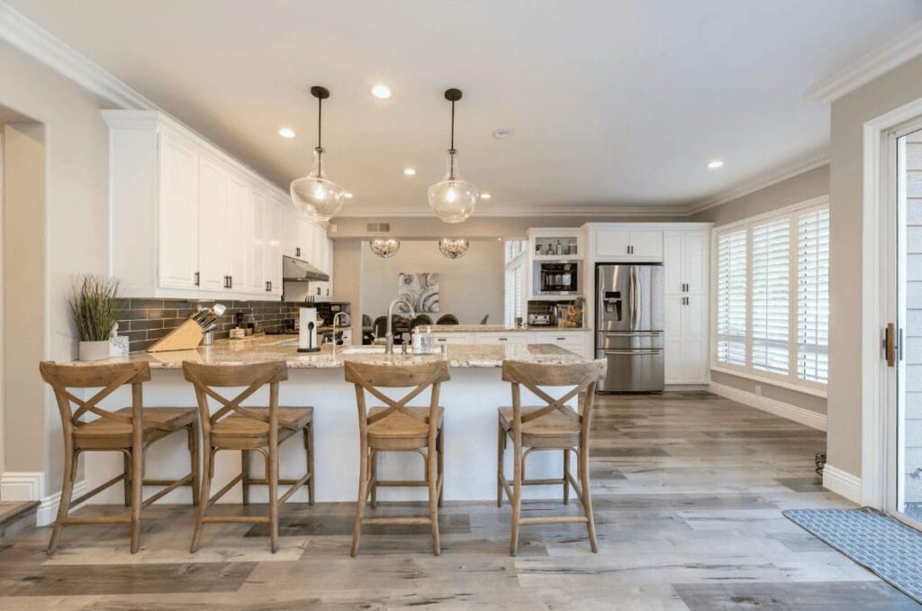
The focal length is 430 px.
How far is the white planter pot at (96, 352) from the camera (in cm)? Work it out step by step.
Endpoints: (78, 351), (109, 350)
Real span ≈ 18.0 cm
Span in the image = √((109 - 78)² + (351 - 350)²) = 31 px
Depth = focal length · real span / span in the image = 430 · 18.0 / 31 = 249.7 cm
